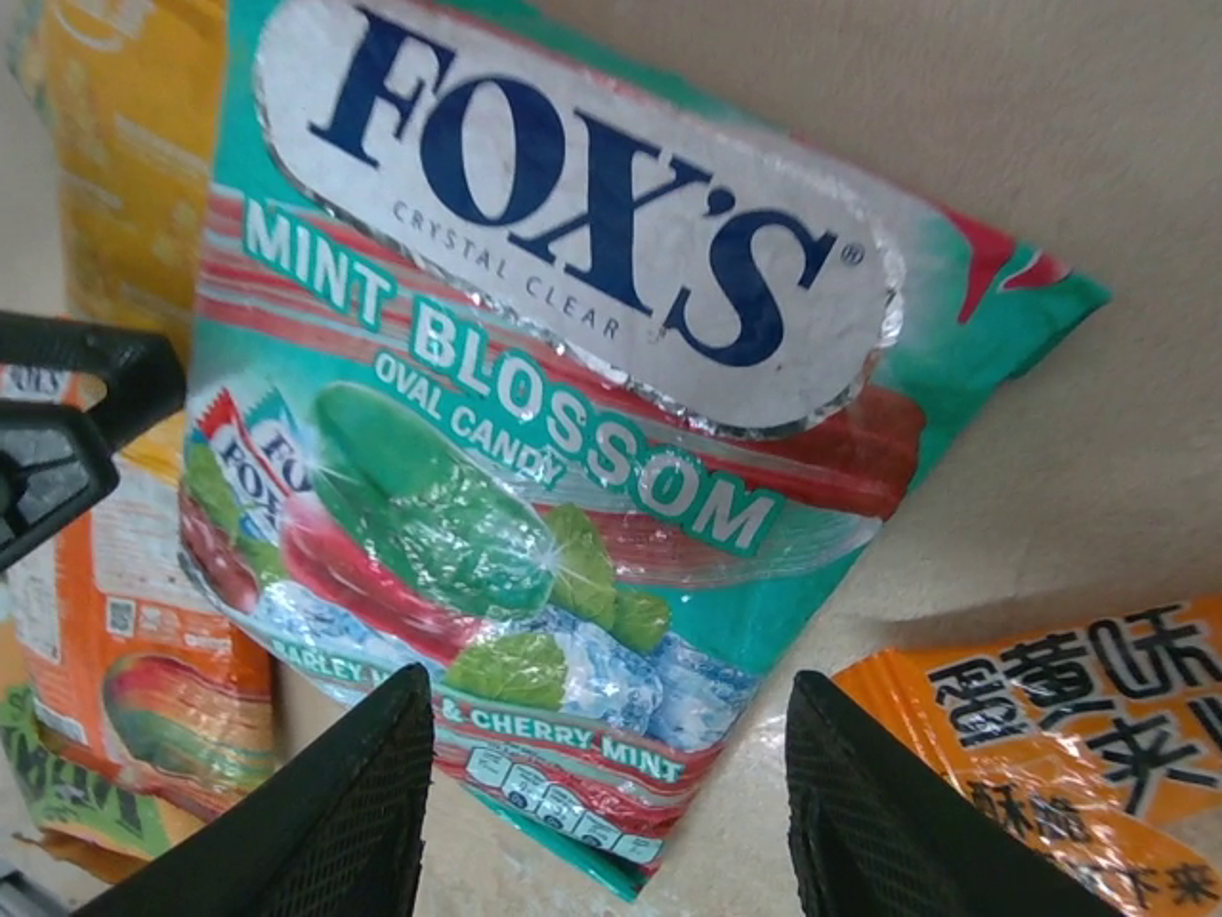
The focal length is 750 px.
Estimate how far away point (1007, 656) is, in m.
0.10
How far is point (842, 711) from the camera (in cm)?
8.3
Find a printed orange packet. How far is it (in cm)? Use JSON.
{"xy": [1079, 734], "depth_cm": 9.6}
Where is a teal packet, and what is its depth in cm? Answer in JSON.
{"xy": [613, 358], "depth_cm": 10.0}
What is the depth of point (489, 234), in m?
0.10
